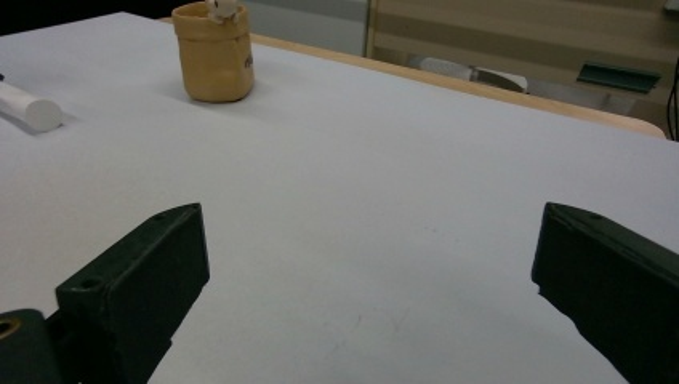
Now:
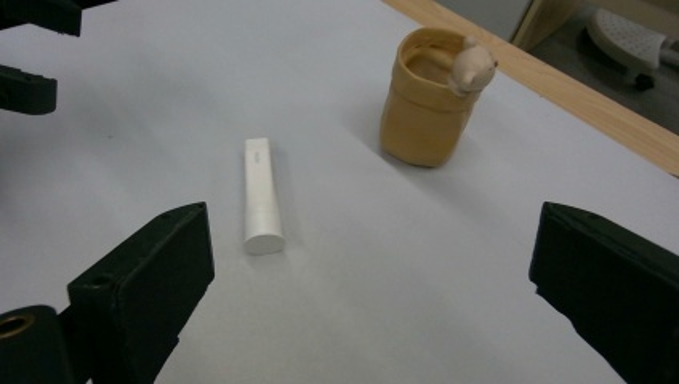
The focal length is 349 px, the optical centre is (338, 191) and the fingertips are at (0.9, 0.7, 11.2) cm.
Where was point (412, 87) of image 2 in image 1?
[183, 26]
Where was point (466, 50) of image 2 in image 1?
out of view
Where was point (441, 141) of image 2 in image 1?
[228, 72]
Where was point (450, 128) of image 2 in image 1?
[229, 56]
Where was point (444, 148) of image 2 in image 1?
[234, 78]
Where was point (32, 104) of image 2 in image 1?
out of view
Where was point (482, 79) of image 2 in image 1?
[226, 1]
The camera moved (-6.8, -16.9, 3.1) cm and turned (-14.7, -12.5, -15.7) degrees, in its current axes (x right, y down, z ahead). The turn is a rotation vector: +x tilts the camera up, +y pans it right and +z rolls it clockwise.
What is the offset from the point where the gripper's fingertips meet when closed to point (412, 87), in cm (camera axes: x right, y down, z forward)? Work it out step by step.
Same point in image 1: (183, 26)
Lens distortion: small
With the camera's turn undone = (183, 26) rotated by (14.7, 12.5, 15.7) degrees = (315, -118)
Parallax in y = -118 - 87 = -205 px
Pixels from centre = -118 - 191 = -309 px
Depth = (focal length * move down - pixels from centre * move ahead) / parallax = (349 * (-16.9) - (-309) * 3.1) / (-205) = (-5898.1 - (-957.9)) / (-205) = -4940.2 / (-205) = 24.1 cm
Right of the camera = (x - centre x) * depth / focal length = (412 - 338) * 24.1 / 349 = 5.1 cm
Down from the camera = (y - centre y) * depth / focal length = (87 - 191) * 24.1 / 349 = -7.2 cm
Offset = (right, down, depth) - fingertips = (5.1, -7.2, 24.1) - (0.9, 0.7, 11.2) = (4.2, -7.9, 12.9) cm
If I closed now, would that point be between the fingertips? no
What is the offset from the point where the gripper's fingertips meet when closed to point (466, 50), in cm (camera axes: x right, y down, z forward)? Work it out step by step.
Same point in image 1: out of view, so can't triangulate
Estimated depth ~ 21.4 cm
Right of the camera = (x - centre x) * depth / focal length = (466 - 338) * 21.4 / 349 = 7.8 cm
Down from the camera = (y - centre y) * depth / focal length = (50 - 191) * 21.4 / 349 = -8.6 cm
Offset = (right, down, depth) - fingertips = (7.8, -8.6, 21.4) - (0.9, 0.7, 11.2) = (6.9, -9.3, 10.2) cm
If I closed now, would that point be between the fingertips? no
